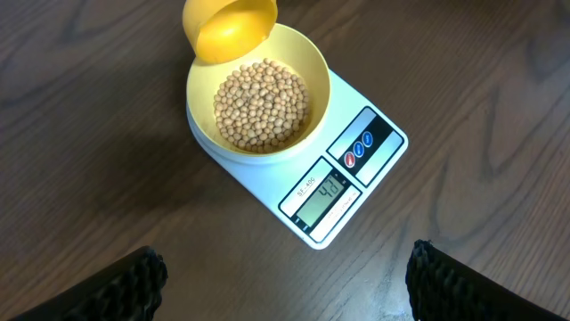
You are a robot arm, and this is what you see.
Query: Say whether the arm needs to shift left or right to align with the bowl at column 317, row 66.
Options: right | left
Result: right
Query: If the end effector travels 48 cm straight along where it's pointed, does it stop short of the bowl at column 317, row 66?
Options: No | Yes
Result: No
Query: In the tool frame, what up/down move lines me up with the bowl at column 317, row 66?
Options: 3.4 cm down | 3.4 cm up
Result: 3.4 cm up
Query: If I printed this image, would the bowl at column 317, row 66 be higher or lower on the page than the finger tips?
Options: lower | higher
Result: higher
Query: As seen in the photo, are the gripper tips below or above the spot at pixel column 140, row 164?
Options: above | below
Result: below
